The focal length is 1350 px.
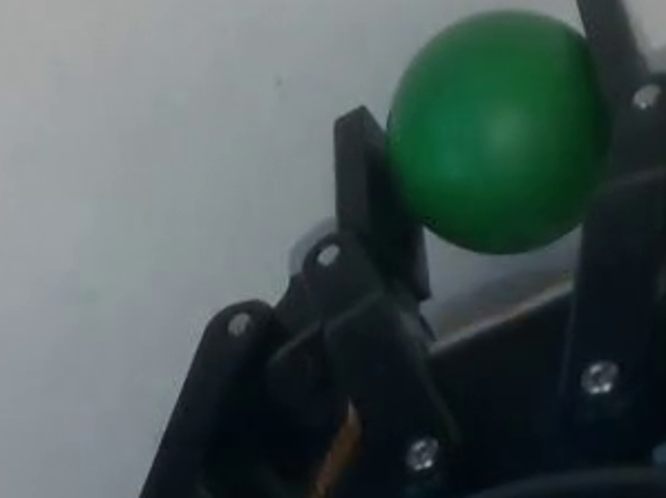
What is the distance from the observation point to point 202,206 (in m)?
0.46

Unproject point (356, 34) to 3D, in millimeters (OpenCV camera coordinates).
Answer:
(7, -65, 417)

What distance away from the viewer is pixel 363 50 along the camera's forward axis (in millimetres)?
419

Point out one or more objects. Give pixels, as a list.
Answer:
- ball (492, 132)

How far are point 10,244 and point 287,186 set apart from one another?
0.11 m

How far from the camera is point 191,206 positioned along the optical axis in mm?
464

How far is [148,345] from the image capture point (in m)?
0.50

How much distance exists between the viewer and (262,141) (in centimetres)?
44.4

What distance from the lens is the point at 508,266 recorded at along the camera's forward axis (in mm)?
447

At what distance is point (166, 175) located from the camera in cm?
46.0

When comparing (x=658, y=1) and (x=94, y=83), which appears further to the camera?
(x=94, y=83)

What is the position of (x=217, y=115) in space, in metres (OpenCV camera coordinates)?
(-0.037, -0.044, 0.443)

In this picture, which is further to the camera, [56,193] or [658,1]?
[56,193]

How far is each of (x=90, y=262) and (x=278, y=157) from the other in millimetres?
87

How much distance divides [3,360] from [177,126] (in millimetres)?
133

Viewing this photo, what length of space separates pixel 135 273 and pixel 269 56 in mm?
102

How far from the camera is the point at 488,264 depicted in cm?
44.9
